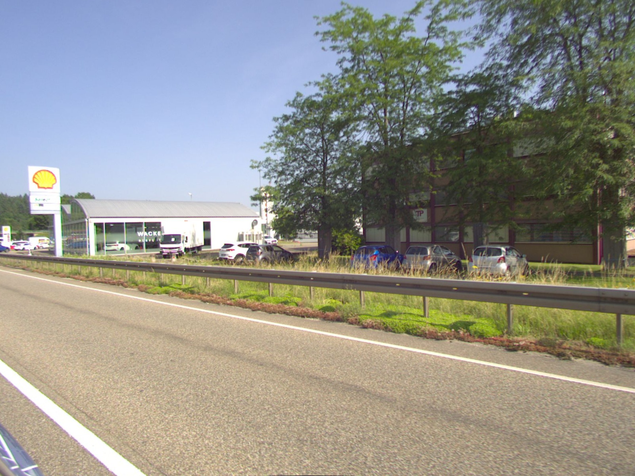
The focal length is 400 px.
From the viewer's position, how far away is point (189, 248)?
120ft

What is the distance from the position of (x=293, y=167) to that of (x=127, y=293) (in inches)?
925

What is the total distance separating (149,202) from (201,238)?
14263mm

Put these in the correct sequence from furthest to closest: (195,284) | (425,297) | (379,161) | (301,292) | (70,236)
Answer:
(70,236) > (379,161) > (195,284) > (301,292) > (425,297)

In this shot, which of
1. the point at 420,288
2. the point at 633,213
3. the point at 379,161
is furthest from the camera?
the point at 379,161

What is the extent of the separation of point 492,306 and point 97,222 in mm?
42615

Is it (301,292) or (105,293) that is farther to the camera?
(105,293)

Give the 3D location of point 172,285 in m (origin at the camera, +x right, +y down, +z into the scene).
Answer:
(-4.49, 1.43, 12.16)

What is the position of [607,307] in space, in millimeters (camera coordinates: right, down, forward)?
(3529, 818, 4884)

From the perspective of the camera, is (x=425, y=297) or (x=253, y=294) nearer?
(x=425, y=297)

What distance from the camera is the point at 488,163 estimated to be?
20491mm

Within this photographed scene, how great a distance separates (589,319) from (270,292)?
6.19 metres

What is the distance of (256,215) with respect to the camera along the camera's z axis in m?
54.5

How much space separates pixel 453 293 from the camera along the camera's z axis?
614 cm

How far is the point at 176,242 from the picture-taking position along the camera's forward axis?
34690 millimetres

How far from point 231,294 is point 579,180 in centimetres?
1504

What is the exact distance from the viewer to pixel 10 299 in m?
10.9

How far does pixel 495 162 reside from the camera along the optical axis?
64.2ft

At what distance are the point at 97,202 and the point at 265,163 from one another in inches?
1130

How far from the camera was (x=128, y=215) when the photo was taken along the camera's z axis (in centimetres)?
4344

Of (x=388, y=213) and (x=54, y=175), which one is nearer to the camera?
(x=388, y=213)

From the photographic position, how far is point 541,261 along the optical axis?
2766 cm

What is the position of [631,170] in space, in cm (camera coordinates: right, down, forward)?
(1254, -263, 1600)
